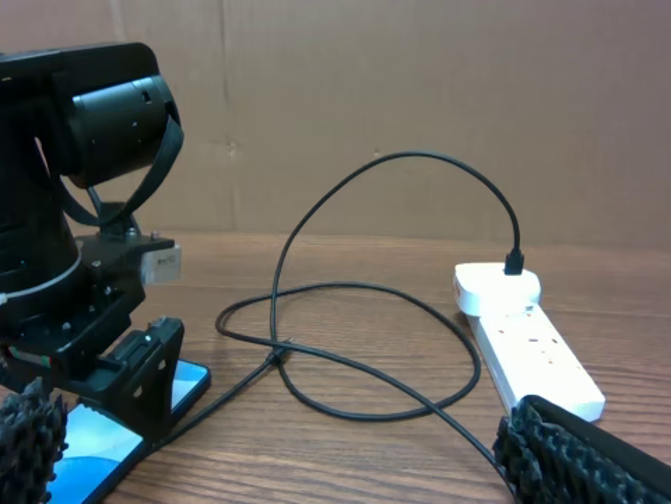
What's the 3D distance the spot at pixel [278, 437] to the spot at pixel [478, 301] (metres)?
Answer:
0.209
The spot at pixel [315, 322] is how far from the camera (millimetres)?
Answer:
445
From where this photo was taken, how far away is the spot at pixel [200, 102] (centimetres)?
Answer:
57.7
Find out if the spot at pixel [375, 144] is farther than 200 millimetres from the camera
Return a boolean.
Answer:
true
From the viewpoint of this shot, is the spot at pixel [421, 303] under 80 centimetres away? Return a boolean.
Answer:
true
